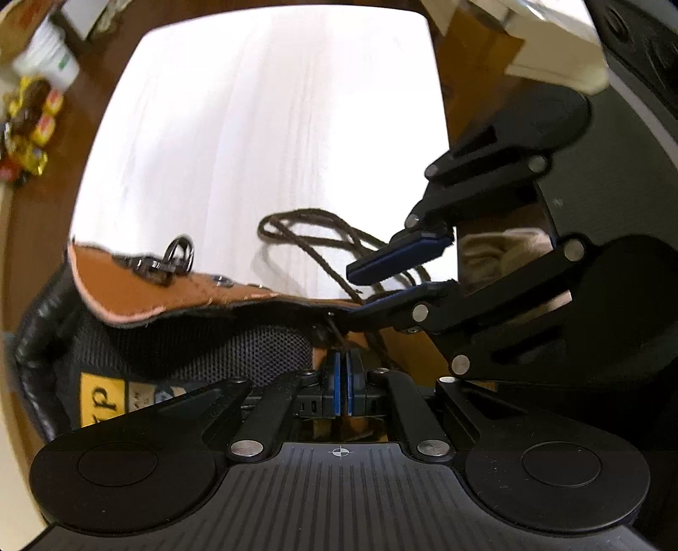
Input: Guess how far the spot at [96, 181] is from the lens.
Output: 254 mm
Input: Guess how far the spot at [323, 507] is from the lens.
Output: 44 mm
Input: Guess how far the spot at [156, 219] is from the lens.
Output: 252 mm
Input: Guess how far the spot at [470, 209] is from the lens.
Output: 129 mm
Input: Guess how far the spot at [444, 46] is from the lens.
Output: 404 mm
